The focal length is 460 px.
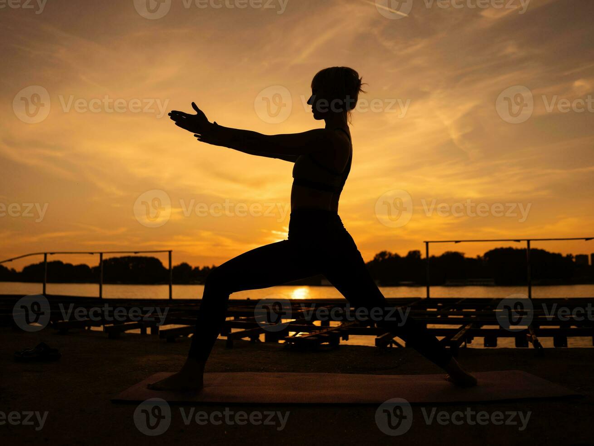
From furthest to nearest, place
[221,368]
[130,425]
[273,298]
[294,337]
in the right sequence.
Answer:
[273,298], [294,337], [221,368], [130,425]

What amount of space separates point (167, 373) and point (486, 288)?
224 ft

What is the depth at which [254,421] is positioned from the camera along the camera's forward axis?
2148 millimetres

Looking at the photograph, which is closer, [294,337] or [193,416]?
[193,416]

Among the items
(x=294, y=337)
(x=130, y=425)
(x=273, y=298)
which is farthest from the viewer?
(x=273, y=298)

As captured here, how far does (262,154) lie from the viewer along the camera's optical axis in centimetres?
237

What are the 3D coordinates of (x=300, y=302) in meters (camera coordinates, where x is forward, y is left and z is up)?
(10.91, -0.09, -1.87)

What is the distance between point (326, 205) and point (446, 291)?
61.6m

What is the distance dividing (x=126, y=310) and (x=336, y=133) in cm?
696

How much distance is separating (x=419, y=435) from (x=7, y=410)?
2004mm

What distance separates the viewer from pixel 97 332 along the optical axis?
21.1ft

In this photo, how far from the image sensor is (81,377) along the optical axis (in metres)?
3.18

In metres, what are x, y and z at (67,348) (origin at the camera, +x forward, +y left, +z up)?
(4.67, 2.30, -1.25)

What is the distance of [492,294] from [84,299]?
117 feet

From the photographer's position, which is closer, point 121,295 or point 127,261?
point 127,261

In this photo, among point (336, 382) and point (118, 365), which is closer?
point (336, 382)

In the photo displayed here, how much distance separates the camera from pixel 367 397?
244cm

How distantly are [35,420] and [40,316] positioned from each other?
6690 millimetres

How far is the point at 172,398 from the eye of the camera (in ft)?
7.93

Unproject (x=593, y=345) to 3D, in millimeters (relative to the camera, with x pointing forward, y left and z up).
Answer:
(5911, -3825, -1571)

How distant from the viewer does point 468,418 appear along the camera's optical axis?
209 cm

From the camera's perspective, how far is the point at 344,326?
5613 mm

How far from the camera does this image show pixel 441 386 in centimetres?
265
